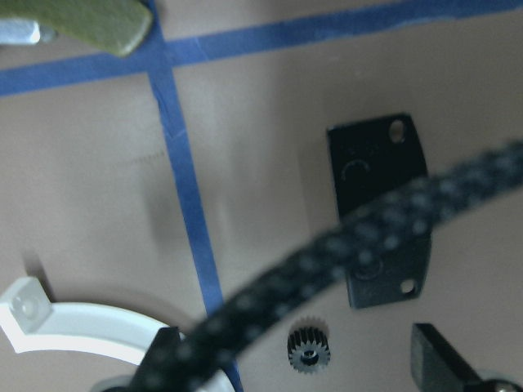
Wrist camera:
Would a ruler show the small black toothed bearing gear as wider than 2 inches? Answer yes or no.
no
